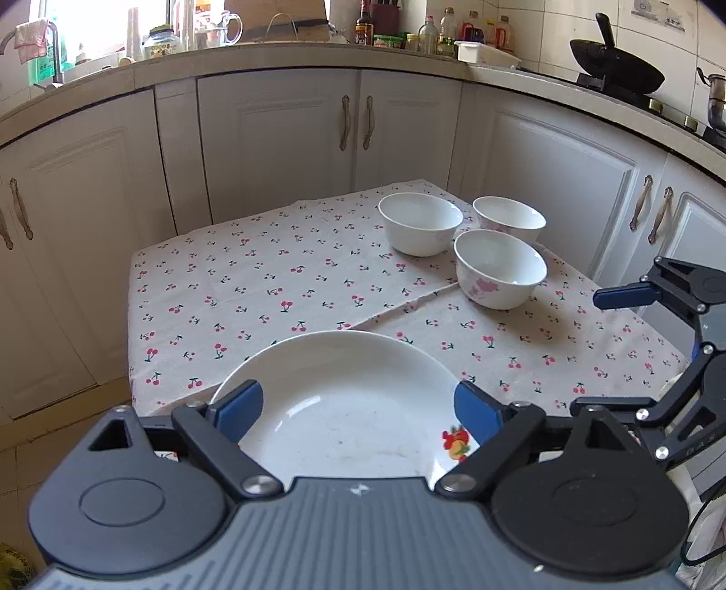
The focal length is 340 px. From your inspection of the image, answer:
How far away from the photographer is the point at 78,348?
24.82 inches

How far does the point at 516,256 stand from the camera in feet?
1.229

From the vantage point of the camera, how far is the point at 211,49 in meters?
0.436

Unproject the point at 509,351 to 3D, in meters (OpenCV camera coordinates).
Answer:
(0.147, 0.046, 0.308)

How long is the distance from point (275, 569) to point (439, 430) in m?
0.203

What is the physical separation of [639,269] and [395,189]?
24.09 inches

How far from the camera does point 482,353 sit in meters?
0.305

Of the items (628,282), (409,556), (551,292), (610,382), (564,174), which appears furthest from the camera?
(564,174)

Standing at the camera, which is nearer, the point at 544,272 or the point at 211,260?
the point at 544,272

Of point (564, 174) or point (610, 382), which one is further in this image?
point (564, 174)

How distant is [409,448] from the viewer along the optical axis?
0.218m

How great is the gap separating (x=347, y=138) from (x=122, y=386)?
35.90 inches

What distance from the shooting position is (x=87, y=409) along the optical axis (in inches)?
28.24

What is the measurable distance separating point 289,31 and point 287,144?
53.0 centimetres

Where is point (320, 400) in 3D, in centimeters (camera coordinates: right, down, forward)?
(-3.0, 7.1, 24.5)

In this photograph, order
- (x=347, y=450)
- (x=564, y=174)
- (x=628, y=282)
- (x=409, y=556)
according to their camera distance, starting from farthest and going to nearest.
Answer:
(x=564, y=174) → (x=628, y=282) → (x=347, y=450) → (x=409, y=556)

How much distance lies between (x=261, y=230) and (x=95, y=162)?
1.336 ft

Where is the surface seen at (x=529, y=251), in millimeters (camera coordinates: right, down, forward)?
(200, -63, 362)

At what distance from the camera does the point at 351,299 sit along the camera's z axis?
36.0 cm

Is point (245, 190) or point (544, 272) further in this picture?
point (245, 190)

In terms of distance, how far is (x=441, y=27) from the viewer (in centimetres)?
88.0

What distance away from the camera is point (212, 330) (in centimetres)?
31.3

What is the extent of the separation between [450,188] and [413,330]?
0.880 meters
